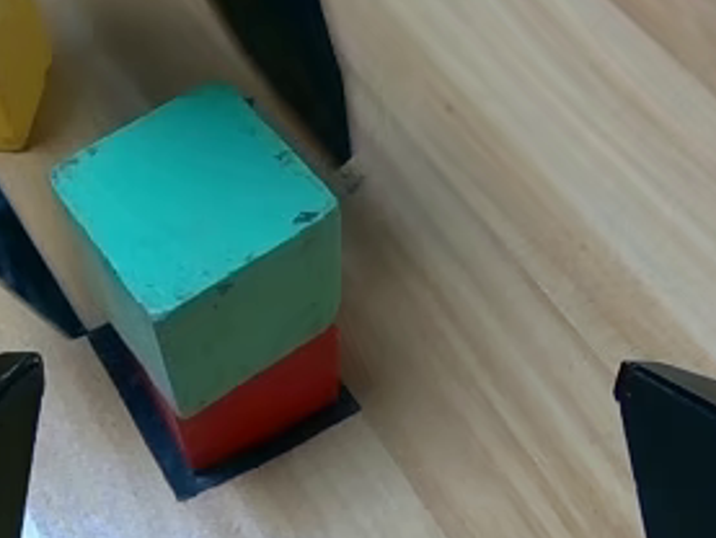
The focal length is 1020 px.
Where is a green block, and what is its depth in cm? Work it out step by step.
Position in the image: (210, 228)
Endpoints: (136, 123), (283, 355)
Size in the image = √((283 - 136)² + (355 - 123)²) = 275 px
Actual size ≈ 5.5 cm
Depth = focal length × actual size / size in the image = 1020 × 5.5 / 275 = 20.4 cm
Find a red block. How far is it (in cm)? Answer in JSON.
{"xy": [295, 389], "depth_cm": 23.4}
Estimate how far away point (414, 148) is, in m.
0.288
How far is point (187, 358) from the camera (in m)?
0.193
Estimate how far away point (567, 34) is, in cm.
30.3
